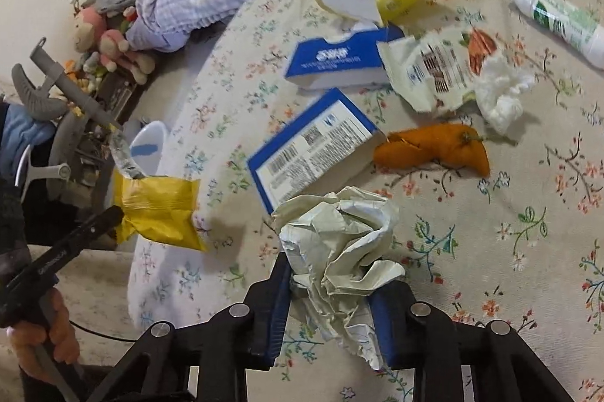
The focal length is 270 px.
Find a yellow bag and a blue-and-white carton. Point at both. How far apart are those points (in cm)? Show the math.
Yellow bag: pixel (157, 206), depth ≈ 18.2 cm
Blue-and-white carton: pixel (329, 143), depth ≈ 17.1 cm
Offset in the image plane ≈ 14.3 cm
Depth offset = 18.2 - 17.1 = 1.1 cm
Straight-line distance = √(offset in the image plane² + depth offset²) = √(14.3² + 1.1²) = 14.3 cm
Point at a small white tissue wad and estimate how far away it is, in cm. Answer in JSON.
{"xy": [334, 238], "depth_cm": 10.4}
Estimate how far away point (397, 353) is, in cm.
6.3
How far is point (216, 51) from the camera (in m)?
0.367
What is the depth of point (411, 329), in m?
0.072
